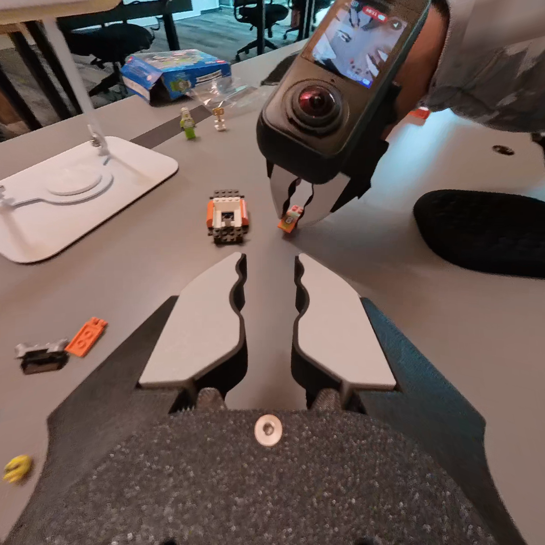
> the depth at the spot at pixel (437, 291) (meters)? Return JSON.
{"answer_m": 0.23}
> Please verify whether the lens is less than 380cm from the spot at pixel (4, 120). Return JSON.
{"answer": true}
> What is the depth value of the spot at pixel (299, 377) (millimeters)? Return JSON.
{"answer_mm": 75}
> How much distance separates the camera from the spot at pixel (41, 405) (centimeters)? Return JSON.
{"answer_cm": 16}
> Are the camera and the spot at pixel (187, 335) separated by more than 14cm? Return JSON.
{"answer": false}
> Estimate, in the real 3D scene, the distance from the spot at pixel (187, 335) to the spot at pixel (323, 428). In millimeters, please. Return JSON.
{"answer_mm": 48}
